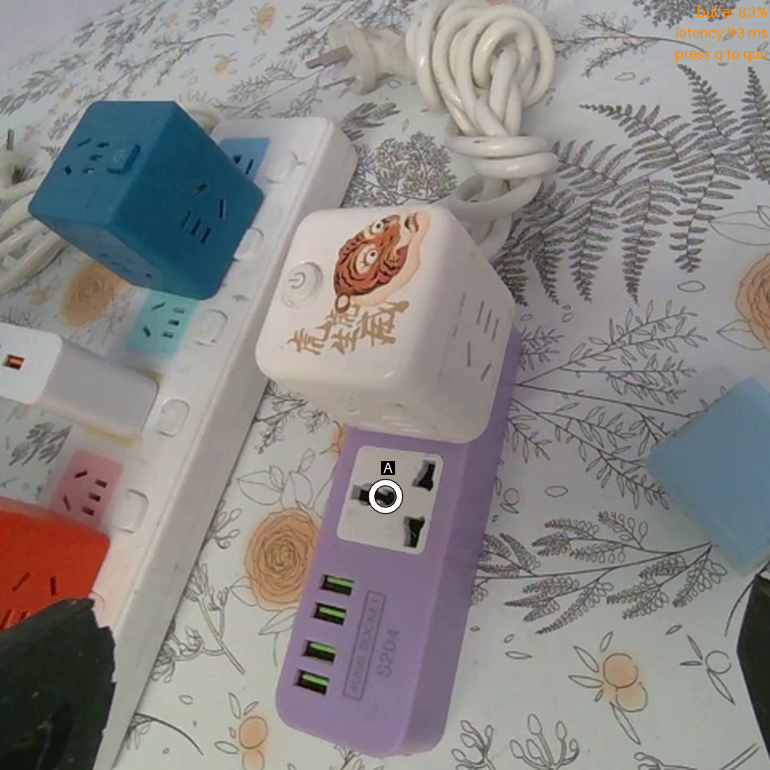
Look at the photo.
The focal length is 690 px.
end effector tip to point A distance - 5.6 in
